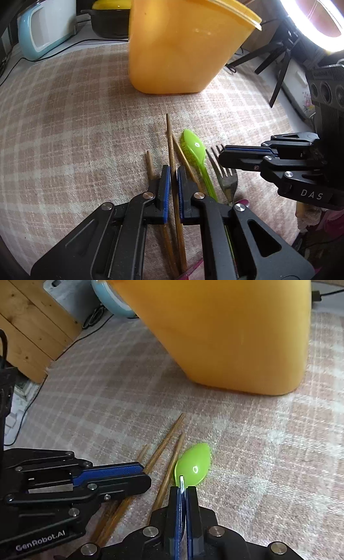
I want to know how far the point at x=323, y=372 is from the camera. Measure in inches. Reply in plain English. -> That's 5.4 inches.
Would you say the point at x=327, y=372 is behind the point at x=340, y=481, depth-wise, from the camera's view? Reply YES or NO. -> YES
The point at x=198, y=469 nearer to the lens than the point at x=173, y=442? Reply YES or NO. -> YES
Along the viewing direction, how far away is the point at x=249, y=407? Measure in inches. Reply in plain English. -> Around 6.2 inches.
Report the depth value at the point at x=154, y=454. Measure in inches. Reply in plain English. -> It's 7.0 inches away.
